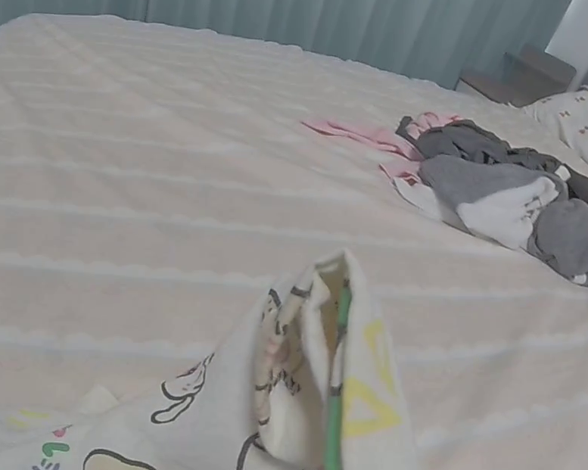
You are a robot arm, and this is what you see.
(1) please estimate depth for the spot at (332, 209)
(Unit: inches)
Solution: Around 18.3 inches.
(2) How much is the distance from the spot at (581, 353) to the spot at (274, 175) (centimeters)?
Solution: Estimated: 42.4 centimeters.
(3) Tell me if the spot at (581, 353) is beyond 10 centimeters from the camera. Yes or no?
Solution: yes
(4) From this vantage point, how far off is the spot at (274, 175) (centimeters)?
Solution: That's 49.5 centimeters.
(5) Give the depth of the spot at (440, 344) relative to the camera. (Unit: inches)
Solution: Close to 13.0 inches.
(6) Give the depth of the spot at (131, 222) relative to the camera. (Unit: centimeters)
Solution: About 37.5 centimeters.
